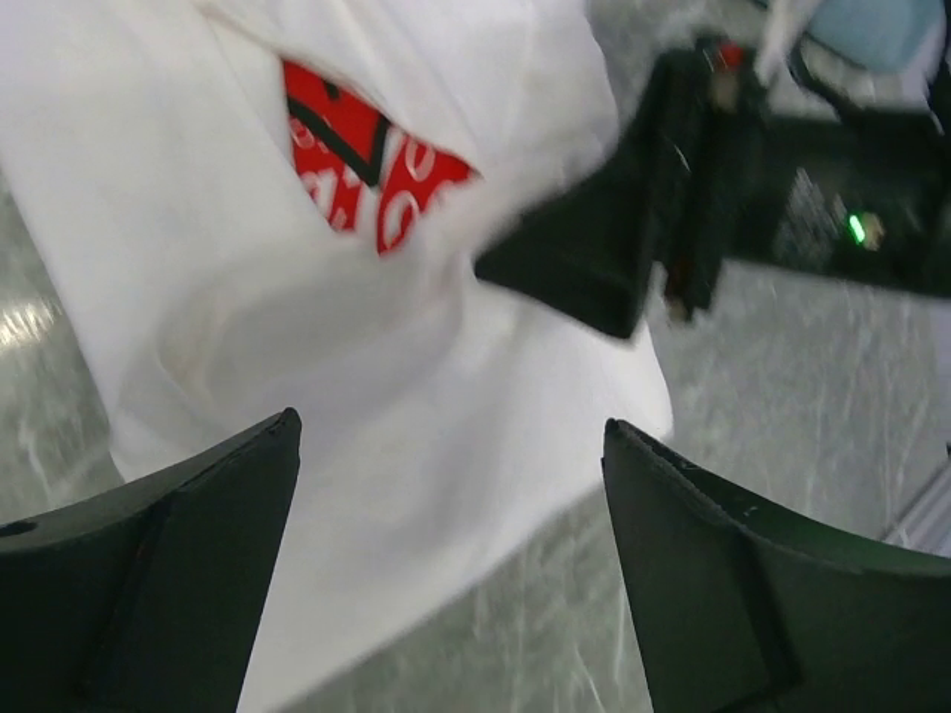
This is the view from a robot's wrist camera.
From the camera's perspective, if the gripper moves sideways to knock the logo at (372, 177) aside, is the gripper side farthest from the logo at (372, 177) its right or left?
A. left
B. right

B. right

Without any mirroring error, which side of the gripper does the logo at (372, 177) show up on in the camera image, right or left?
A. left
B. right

A. left

